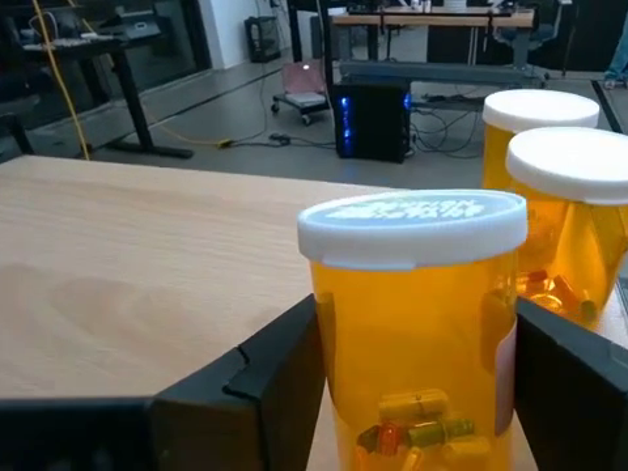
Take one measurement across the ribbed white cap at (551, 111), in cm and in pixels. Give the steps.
True span ≈ 4.4 cm
Endpoints: (483, 111), (598, 111)
Span in pixels = 598 - 483 = 115 px
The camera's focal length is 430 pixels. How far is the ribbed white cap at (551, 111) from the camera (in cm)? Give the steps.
Distance = focal length * true span / span in pixels = 430 * 4.4 / 115 = 16.5 cm
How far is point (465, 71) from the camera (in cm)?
279.0
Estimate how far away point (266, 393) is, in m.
0.06
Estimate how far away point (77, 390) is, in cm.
13.9
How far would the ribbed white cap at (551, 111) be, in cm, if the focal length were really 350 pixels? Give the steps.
Distance = focal length * true span / span in pixels = 350 * 4.4 / 115 = 13.4 cm
